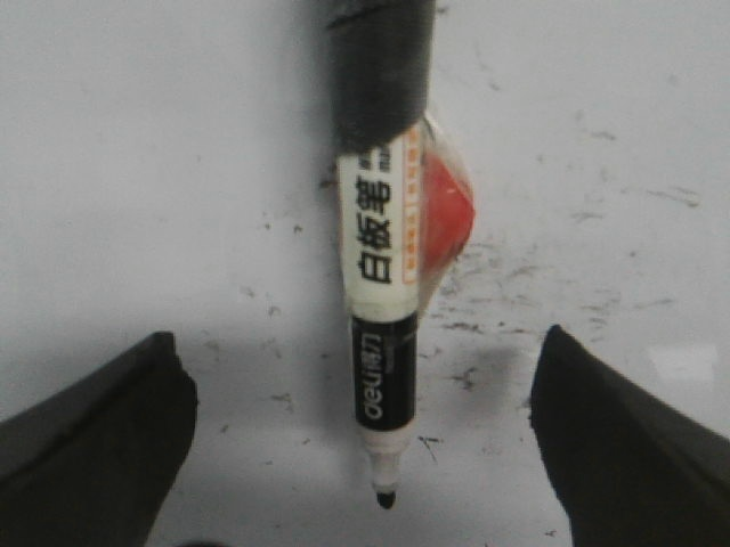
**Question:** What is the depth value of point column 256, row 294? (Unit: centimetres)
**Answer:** 14.3 cm.

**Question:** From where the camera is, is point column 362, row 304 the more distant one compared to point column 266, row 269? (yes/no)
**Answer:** No.

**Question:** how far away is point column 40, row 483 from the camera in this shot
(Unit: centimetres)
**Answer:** 6.7 cm.

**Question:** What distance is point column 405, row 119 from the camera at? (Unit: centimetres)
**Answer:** 9.8 cm.

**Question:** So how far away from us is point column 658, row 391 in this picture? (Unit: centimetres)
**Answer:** 14.7 cm.

